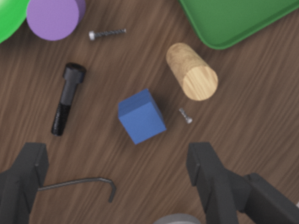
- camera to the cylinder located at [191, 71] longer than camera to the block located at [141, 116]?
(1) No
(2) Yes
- 1
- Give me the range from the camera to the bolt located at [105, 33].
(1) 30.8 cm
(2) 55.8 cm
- 1
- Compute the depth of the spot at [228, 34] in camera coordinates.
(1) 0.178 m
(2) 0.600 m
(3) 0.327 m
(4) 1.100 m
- 3
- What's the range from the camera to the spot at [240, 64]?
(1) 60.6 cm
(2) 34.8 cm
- 2
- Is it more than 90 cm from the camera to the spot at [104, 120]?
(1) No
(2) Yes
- 1
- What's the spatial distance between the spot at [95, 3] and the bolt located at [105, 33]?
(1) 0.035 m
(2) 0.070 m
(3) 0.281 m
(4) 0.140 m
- 1
